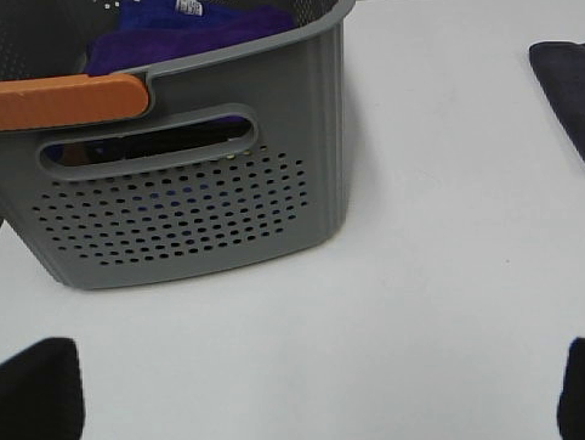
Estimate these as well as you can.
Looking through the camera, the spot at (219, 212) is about 0.37 m away.
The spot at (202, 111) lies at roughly 0.31 m from the camera.
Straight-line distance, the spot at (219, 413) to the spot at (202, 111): 0.18 m.
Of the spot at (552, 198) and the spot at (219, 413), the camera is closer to the spot at (219, 413).
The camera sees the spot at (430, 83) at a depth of 0.53 m.
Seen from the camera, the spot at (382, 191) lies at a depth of 0.45 m.
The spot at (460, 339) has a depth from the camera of 0.37 m.
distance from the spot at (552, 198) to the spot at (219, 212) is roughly 0.24 m
